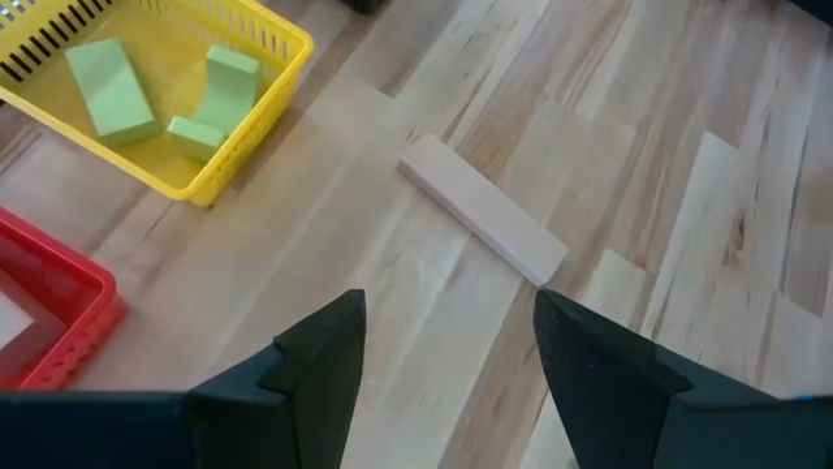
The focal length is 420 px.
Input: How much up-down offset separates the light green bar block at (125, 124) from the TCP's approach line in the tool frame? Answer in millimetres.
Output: up 35 millimeters
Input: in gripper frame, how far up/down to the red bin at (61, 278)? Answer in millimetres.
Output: down 40 millimeters
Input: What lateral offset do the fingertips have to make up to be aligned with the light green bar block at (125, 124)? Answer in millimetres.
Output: left 176 millimeters
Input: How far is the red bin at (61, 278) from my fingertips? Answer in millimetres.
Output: 230 millimeters
